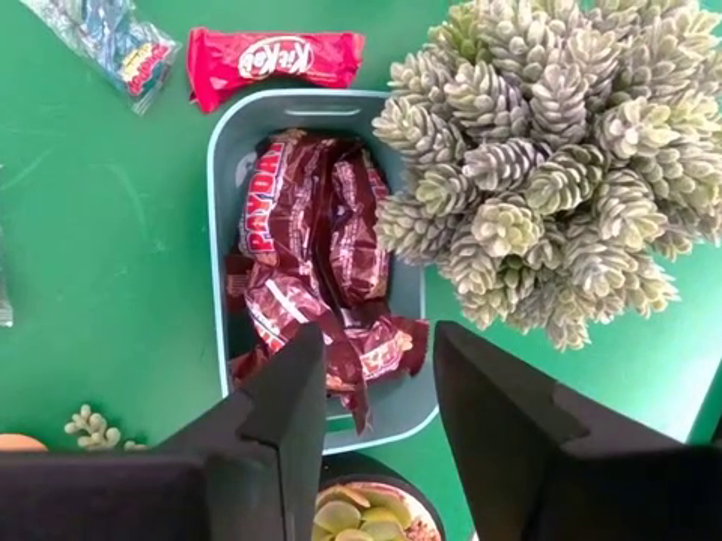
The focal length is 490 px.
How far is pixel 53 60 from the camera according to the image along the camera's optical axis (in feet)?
0.689

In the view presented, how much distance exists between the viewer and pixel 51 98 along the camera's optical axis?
212mm

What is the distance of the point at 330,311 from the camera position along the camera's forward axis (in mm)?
215

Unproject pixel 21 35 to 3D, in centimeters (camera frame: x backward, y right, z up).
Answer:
(-20.5, -15.0, 10.4)

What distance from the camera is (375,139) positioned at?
0.242 meters

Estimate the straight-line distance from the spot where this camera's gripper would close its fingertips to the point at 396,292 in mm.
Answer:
151

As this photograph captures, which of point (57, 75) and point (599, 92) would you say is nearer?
point (599, 92)

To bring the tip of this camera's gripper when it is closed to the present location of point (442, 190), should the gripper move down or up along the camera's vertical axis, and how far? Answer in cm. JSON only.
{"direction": "up", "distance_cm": 4.6}

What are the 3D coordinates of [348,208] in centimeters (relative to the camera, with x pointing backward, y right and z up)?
(-24.3, -0.7, 3.1)

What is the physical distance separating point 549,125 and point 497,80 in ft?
0.077

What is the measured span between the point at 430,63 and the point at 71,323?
7.83 inches

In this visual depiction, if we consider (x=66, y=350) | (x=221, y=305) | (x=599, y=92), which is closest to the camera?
(x=599, y=92)

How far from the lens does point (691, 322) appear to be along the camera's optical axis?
1.210 ft

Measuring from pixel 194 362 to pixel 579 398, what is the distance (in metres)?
0.214

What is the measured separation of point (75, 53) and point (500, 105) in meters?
0.187

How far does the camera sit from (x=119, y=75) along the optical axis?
0.213 meters

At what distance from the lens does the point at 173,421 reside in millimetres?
247

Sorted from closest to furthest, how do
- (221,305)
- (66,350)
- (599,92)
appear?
1. (599,92)
2. (221,305)
3. (66,350)

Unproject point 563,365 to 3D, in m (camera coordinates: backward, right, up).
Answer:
(-0.333, 0.134, -0.063)

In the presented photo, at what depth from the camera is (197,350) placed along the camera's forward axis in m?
0.248

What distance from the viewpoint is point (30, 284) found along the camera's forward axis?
0.218 metres

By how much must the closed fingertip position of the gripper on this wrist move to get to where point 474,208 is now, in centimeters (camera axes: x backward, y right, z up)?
(-6.6, 3.7, 4.0)

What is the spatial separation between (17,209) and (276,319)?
130 mm

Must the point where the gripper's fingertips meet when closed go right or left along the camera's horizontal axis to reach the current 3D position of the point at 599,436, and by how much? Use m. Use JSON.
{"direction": "right", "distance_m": 0.025}

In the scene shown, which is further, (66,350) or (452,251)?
(66,350)

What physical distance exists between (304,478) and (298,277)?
0.156 metres
